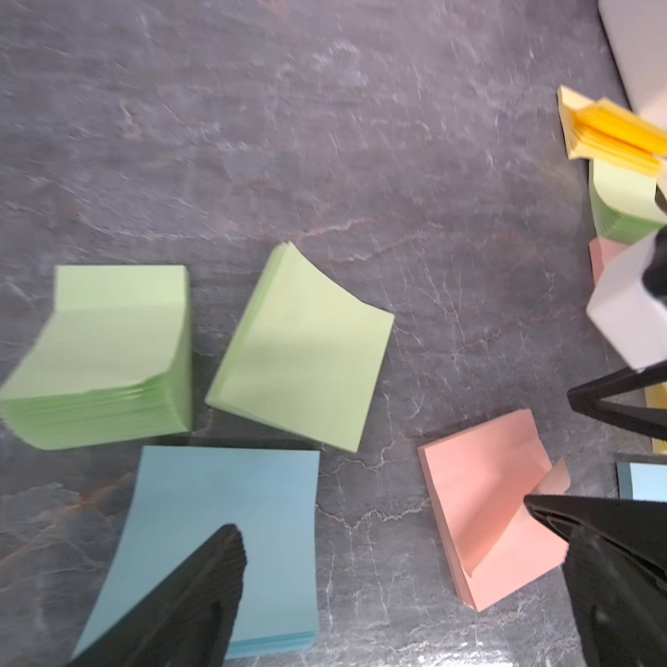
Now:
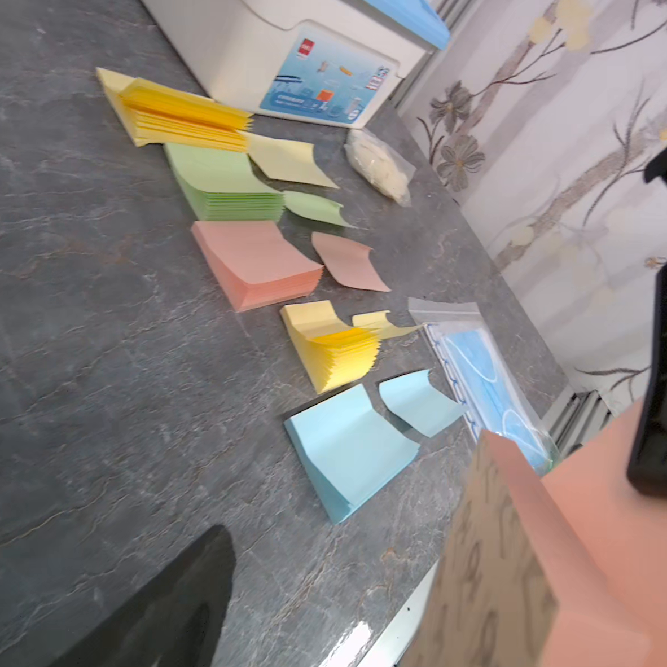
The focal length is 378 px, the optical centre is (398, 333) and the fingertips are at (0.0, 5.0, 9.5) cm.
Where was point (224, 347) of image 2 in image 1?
[586, 363]
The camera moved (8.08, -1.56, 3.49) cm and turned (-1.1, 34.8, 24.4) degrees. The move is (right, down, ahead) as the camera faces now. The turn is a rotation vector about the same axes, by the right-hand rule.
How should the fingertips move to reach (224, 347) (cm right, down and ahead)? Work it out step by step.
Same point in image 1: (586, 363)
Lens distortion: small
Corrected for the turn = (586, 363) rotated by (1.1, -34.8, -24.4) degrees = (343, 327)
Parallax in x = 343 - 224 = 119 px
Pixels from centre = 343 - 398 = -55 px
Depth = (focal length * move right - pixels from centre * move ahead) / parallax = (378 * 8.08 - (-55) * 3.49) / 119 = (3054.24 - (-191.95)) / 119 = 3246.19 / 119 = 27.3 cm
Right of the camera = (x - centre x) * depth / focal length = (224 - 398) * 27.3 / 378 = -12.6 cm
Down from the camera = (y - centre y) * depth / focal length = (347 - 333) * 27.3 / 378 = 1.0 cm
Offset = (right, down, depth) - fingertips = (-12.6, 1.0, 27.3) - (0.0, 5.0, 9.5) = (-12.6, -4.0, 17.8) cm
Is that point where the fingertips would close? no
